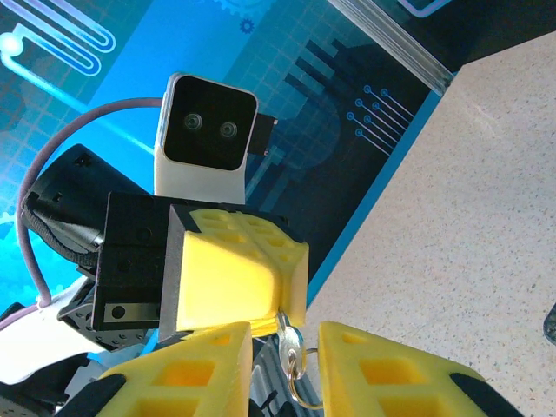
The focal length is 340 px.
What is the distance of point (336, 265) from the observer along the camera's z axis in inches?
29.81

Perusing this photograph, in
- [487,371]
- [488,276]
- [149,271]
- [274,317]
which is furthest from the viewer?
[488,276]

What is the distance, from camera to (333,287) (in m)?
0.696

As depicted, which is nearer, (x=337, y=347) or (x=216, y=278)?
(x=337, y=347)

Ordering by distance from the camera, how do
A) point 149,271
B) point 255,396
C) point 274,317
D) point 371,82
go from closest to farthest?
point 274,317 → point 149,271 → point 255,396 → point 371,82

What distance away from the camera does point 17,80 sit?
0.632 meters

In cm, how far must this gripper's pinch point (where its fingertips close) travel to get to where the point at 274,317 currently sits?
1.2

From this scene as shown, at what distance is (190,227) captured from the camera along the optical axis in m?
0.123

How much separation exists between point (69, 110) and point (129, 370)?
741 mm

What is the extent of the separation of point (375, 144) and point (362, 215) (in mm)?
175

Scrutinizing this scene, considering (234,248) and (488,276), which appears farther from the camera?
(488,276)

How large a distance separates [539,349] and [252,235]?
0.337 metres

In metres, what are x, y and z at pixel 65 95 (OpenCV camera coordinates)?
(-0.415, -0.225, 0.653)

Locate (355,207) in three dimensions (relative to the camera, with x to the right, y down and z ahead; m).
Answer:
(0.183, -0.012, 0.816)

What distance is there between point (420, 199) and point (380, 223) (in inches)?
3.90

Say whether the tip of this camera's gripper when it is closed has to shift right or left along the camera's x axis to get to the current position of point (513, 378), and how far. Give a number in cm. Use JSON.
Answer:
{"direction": "right", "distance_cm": 22.3}

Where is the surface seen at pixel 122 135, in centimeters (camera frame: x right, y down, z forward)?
(-31.2, -15.2, 67.5)

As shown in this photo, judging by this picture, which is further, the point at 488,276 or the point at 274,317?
the point at 488,276

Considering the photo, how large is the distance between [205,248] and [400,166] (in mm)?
685

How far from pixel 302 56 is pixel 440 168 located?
1.239ft

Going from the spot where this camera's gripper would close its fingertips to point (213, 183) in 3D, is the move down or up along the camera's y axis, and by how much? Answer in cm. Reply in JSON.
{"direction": "up", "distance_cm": 5.0}

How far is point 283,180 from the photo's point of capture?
2.522 feet

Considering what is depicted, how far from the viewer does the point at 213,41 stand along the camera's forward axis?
698 mm

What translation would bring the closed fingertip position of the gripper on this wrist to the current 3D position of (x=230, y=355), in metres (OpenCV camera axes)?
(-0.012, -0.004, -0.022)

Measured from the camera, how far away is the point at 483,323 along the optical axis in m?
0.377

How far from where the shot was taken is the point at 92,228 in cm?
21.5

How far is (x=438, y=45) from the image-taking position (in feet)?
2.376
